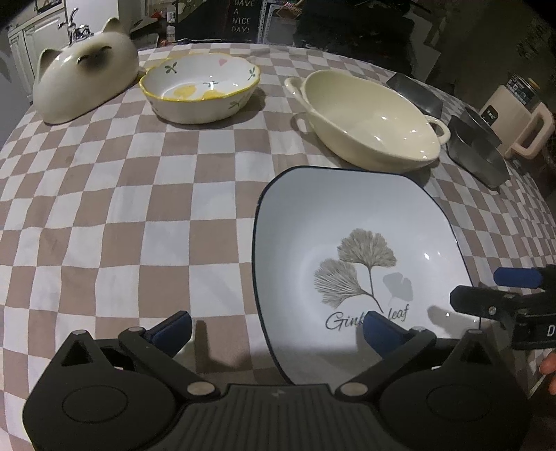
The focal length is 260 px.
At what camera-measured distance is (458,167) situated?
332 mm

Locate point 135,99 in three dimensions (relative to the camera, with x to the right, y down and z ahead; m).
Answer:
(-0.193, -0.210, 0.268)

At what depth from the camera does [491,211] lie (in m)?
0.304

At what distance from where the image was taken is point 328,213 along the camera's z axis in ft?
0.687

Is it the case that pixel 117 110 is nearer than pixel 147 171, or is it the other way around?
pixel 147 171

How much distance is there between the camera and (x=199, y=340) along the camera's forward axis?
0.164 meters

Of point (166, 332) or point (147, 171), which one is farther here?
point (147, 171)

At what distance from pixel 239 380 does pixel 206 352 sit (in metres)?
0.029

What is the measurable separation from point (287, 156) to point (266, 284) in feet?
0.499

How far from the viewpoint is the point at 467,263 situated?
0.793 ft

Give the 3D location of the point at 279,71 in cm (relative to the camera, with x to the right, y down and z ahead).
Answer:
(0.3, -30.1, 35.2)

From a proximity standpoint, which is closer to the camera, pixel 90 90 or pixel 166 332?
pixel 166 332

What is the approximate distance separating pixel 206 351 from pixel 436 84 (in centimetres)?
312.9

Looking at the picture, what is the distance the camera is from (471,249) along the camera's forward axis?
0.254 metres

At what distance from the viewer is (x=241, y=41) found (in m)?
1.435

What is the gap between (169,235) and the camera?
0.637 feet

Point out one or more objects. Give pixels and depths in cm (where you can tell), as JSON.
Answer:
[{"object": "beige appliance", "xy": [514, 114]}, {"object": "cream two-handled bowl", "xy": [372, 118], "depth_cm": 31.2}]

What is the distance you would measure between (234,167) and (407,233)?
177 mm
